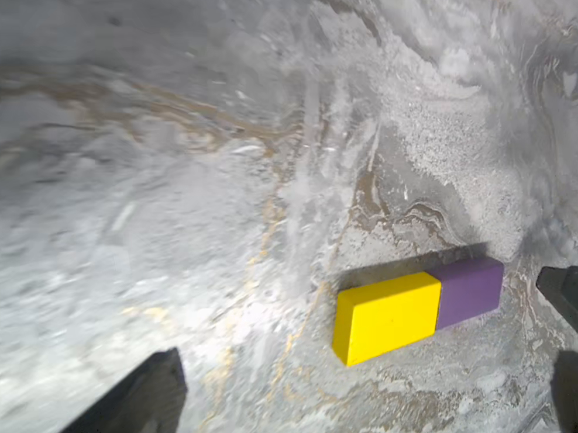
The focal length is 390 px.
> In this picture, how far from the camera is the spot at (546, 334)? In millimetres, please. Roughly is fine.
319
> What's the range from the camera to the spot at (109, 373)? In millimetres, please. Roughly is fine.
162
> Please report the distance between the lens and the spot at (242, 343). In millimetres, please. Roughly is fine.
183
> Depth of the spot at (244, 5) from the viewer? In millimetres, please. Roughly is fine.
143
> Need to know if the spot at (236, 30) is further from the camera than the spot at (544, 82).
no
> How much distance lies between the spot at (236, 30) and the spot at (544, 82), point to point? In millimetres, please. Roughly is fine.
217
